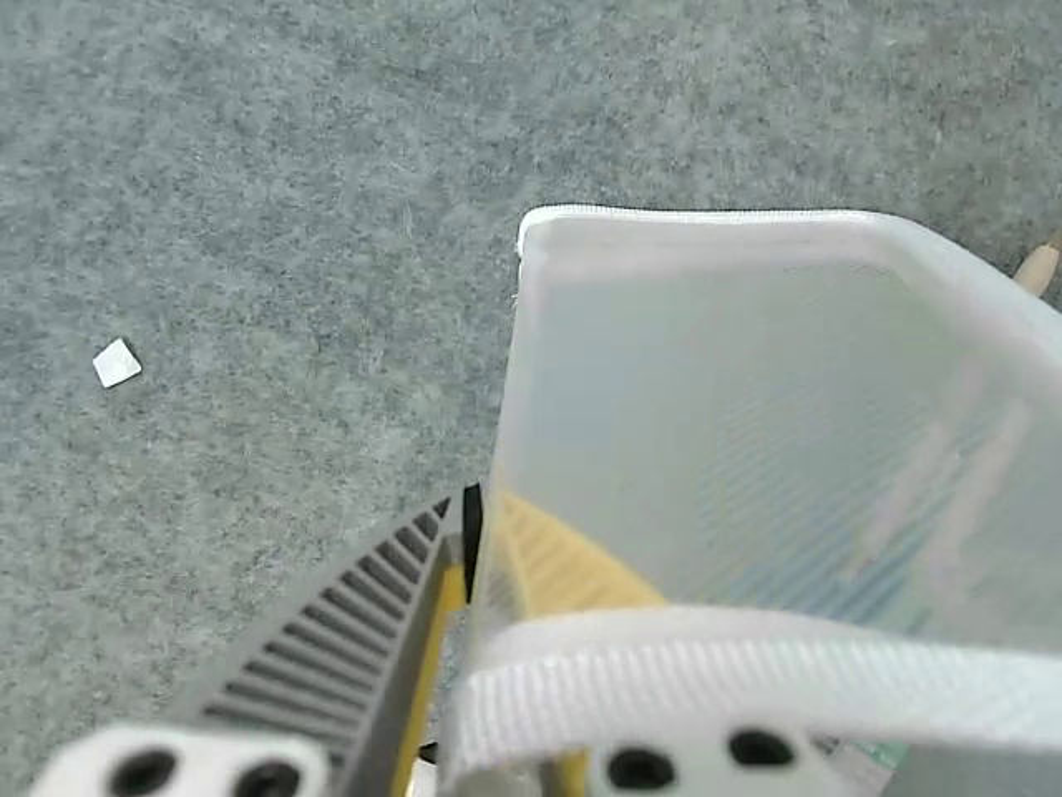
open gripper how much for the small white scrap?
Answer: roughly 14 mm
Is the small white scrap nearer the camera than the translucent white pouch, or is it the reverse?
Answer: the translucent white pouch
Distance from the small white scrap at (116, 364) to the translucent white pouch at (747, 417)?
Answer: roughly 203 mm
